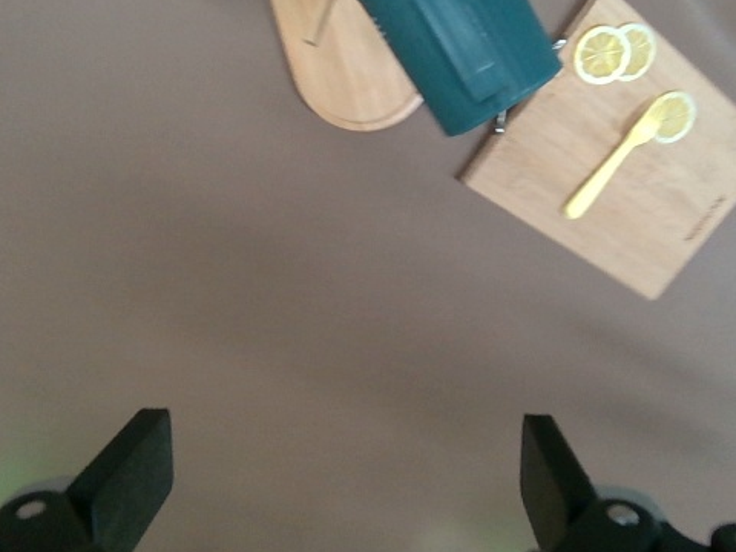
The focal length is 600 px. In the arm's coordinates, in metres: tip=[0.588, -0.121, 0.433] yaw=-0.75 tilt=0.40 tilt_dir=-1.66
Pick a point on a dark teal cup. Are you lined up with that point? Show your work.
Dark teal cup: pixel (450, 8)
Going straight down, the gripper lands at: (254, 114)
Offset right in the picture: about 0.082 m
Offset up in the picture: about 0.105 m
Picture right, in the arm's axes = (cos(yaw), sin(yaw)) = (cos(-0.75), sin(-0.75)) = (0.732, -0.682)
Picture up, in the arm's axes = (-sin(yaw), cos(yaw)) = (0.682, 0.732)
Move = offset right * picture right + offset up * picture up = 0.082 * (0.732, -0.682) + 0.105 * (0.682, 0.732) = (0.132, 0.021) m
Target = tip + move = (0.588, -0.121) + (0.132, 0.021) = (0.720, -0.100) m
Length of the move = sqrt(0.132^2 + 0.021^2) = 0.134 m
Lined up (within 0.02 m)? 0.134 >= 0.02, so no
